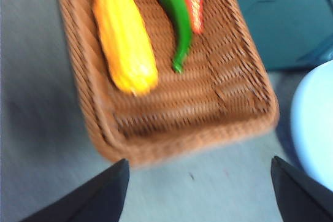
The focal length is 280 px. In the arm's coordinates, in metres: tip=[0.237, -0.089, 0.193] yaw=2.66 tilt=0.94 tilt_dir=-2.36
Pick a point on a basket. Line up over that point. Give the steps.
Basket: at (183, 111)
Where the gripper would land: (131, 215)
Error right in the image ~ 0.042 m
Error up in the image ~ 0.109 m
Image right, in the arm's axes = (cos(yaw), sin(yaw)) = (cos(2.66), sin(2.66)) = (-0.886, 0.463)
Image up, in the arm's axes = (-sin(yaw), cos(yaw)) = (-0.463, -0.886)
Move = error right * image right + error up * image up = 0.042 * (-0.886, 0.463) + 0.109 * (-0.463, -0.886) = (-0.088, -0.077) m
Target = tip + move = (0.237, -0.089) + (-0.088, -0.077) = (0.149, -0.166) m
Length of the move = sqrt((-0.088)**2 + (-0.077)**2) = 0.117 m
Lined up already (within 0.02 m)? 0.117 >= 0.02, so no
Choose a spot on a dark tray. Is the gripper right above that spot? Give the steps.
Dark tray: at (286, 27)
Where the gripper would land: (131, 215)
Error right in the image ~ 0.217 m
Error up in the image ~ 0.299 m
Image right, in the arm's axes = (cos(yaw), sin(yaw)) = (cos(2.66), sin(2.66)) = (-0.886, 0.463)
Image up, in the arm's axes = (-sin(yaw), cos(yaw)) = (-0.463, -0.886)
Move = error right * image right + error up * image up = 0.217 * (-0.886, 0.463) + 0.299 * (-0.463, -0.886) = (-0.331, -0.164) m
Target = tip + move = (0.237, -0.089) + (-0.331, -0.164) = (-0.094, -0.253) m
Length of the move = sqrt((-0.331)**2 + (-0.164)**2) = 0.369 m
Lined up (within 0.02 m)? 0.369 >= 0.02, so no
